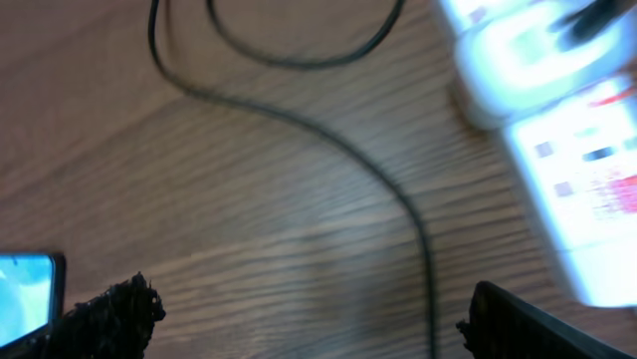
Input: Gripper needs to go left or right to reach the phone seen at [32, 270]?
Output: left
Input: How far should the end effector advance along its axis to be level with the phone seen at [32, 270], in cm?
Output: That'd be 12.4 cm.
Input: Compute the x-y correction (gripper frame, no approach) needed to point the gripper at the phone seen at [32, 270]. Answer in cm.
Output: The gripper should go 22.2 cm to the left and 9.8 cm down.
